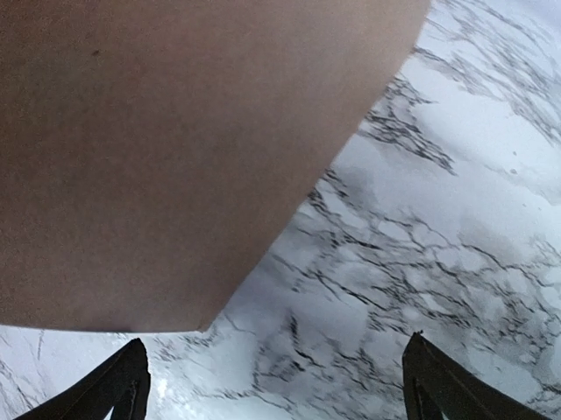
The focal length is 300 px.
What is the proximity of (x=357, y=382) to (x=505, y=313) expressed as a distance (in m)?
0.101

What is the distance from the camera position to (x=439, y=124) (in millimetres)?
182

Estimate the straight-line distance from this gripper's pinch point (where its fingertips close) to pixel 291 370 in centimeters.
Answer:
5.7

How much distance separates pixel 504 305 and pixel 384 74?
162 millimetres

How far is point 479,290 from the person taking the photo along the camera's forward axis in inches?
5.72

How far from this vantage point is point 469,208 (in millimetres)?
162

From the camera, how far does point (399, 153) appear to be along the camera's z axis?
176 mm

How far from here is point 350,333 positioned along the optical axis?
14.4 centimetres

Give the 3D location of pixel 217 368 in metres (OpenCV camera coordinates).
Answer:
(-0.029, 0.084, 0.141)

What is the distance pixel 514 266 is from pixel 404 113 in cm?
12.6

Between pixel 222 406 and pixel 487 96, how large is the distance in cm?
28.4

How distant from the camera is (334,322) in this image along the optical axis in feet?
0.482

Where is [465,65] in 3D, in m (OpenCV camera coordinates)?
(0.163, -0.121, 0.201)

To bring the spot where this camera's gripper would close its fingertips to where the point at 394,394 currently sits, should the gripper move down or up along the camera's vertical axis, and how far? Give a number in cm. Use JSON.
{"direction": "down", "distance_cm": 4.8}

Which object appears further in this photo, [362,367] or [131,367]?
[362,367]

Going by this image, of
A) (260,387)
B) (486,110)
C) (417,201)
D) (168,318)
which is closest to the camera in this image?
(168,318)

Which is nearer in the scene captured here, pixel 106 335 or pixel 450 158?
pixel 106 335

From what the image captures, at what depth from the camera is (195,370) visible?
141 mm

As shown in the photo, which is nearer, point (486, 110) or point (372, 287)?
point (372, 287)

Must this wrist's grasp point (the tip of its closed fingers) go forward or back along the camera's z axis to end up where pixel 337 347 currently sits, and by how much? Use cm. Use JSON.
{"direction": "forward", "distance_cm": 4.9}

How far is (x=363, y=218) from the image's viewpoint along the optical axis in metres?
0.164

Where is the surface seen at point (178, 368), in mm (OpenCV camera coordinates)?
(-51, 87, 142)

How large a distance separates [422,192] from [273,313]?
11.2 centimetres

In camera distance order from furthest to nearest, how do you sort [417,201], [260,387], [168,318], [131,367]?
[417,201], [260,387], [168,318], [131,367]

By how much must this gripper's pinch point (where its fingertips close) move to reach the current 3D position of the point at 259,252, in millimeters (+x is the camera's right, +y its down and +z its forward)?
(-8, -29, 56)

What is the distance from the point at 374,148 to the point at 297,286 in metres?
0.096

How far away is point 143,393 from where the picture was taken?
85 mm
